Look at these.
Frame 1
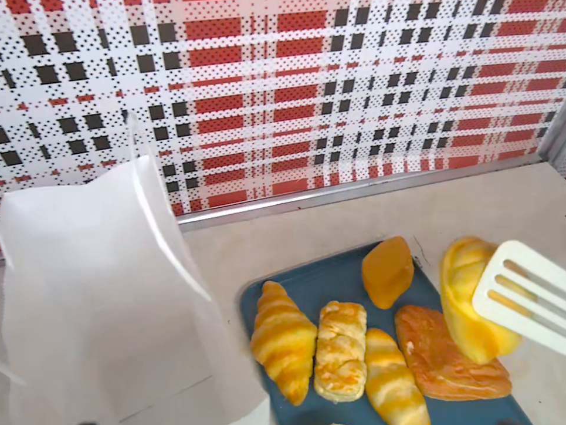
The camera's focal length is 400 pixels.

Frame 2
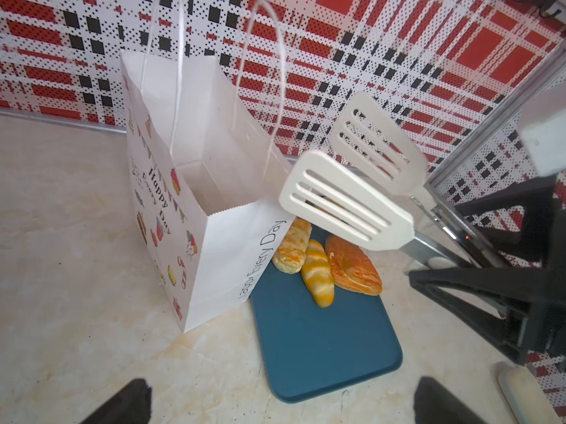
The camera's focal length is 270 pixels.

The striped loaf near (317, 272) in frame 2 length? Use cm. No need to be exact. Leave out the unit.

12

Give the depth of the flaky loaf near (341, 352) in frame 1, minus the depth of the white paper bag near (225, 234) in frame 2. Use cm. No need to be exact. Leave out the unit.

21

